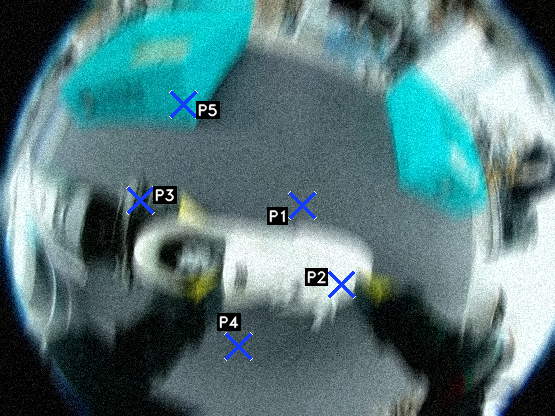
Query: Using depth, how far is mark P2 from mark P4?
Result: 177 mm
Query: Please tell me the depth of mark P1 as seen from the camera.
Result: 274 mm
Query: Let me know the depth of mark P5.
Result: 199 mm
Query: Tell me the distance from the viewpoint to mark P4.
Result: 207 mm
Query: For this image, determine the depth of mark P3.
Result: 154 mm
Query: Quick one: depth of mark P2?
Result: 197 mm
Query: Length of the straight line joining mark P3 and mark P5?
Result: 153 mm
